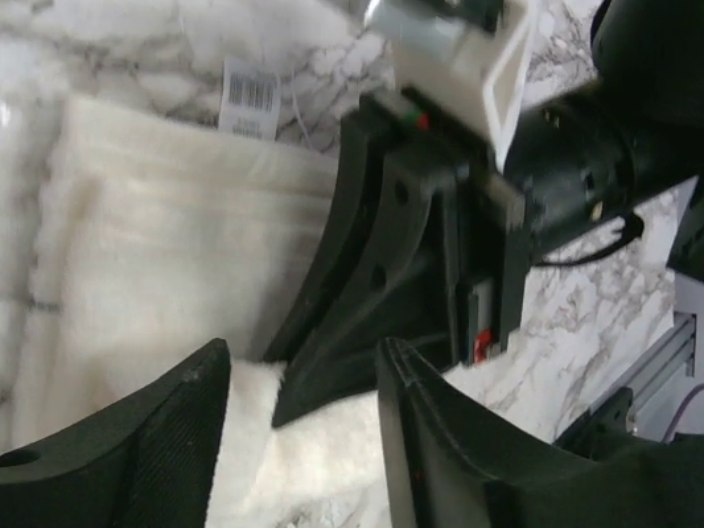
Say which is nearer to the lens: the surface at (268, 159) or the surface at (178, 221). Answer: The surface at (178, 221) is the nearer one.
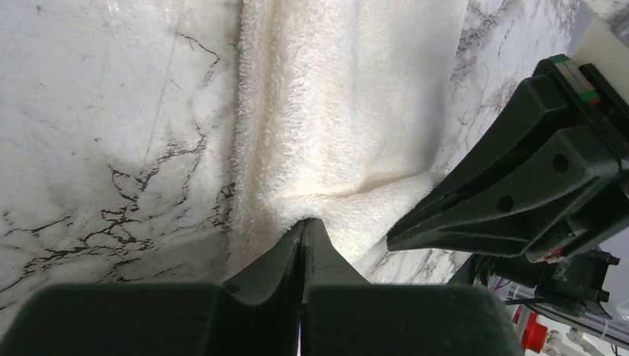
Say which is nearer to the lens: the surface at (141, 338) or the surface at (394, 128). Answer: The surface at (141, 338) is the nearer one.
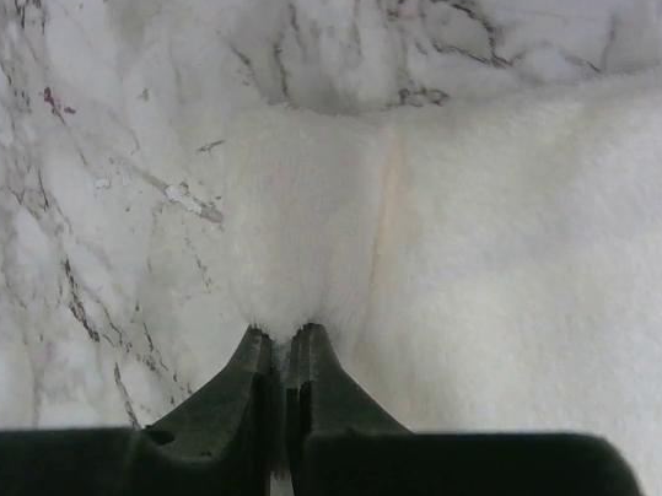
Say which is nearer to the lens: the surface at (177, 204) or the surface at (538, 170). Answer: The surface at (538, 170) is the nearer one.
